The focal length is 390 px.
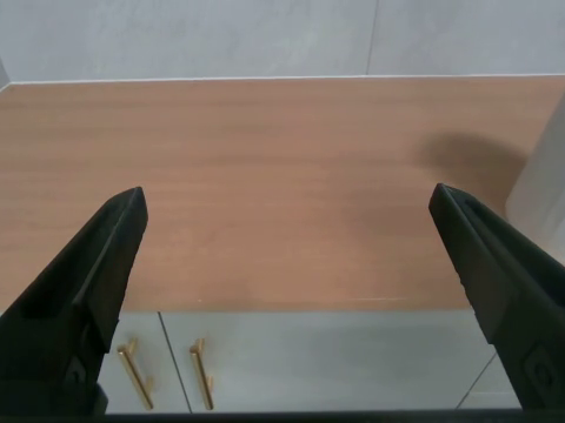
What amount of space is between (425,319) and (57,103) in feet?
2.48

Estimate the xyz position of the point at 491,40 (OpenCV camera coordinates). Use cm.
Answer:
(44.9, -36.9, 83.1)

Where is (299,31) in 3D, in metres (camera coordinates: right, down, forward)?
(0.035, -0.377, 0.792)

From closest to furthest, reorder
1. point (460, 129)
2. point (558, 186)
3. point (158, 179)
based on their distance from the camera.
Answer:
point (558, 186) < point (158, 179) < point (460, 129)

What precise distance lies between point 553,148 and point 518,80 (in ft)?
1.88

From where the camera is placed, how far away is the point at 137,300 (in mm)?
369

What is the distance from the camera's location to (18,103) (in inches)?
28.81

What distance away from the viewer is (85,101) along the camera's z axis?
29.23 inches

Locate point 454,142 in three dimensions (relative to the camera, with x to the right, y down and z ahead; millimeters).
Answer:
(287, -115, 645)

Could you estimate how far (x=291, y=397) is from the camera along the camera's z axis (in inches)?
22.04

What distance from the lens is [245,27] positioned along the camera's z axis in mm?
779

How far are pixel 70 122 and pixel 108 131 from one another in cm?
8.8

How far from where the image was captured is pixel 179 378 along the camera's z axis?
49.3 centimetres

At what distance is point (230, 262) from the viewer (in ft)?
1.35

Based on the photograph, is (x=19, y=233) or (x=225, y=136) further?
(x=225, y=136)

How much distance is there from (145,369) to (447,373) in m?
0.41

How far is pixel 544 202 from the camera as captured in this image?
424mm

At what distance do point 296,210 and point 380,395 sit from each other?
1.044 ft

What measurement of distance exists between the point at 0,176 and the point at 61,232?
0.609 ft

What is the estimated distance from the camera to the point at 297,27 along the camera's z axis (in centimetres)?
78.6

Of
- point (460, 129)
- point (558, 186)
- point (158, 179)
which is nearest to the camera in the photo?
point (558, 186)

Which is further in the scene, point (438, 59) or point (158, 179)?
point (438, 59)

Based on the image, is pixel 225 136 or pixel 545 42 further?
pixel 545 42
